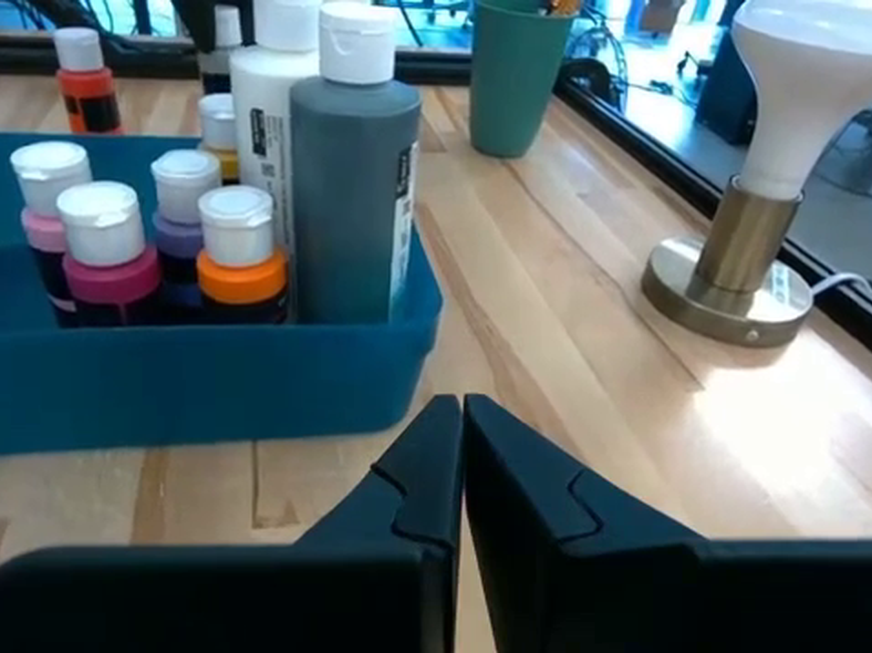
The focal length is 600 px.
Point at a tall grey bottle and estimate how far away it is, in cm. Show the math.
Pixel: (352, 108)
Edges: (294, 163), (415, 163)
Size in the image = 415 - 294 = 121 px
Actual size ≈ 4.5 cm
Distance = focal length * actual size / size in the image = 600 * 4.5 / 121 = 22.3 cm
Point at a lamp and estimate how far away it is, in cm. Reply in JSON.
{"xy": [834, 53], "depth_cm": 25.6}
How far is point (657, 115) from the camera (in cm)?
369.0
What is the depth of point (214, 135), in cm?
26.7
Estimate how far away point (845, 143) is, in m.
3.310
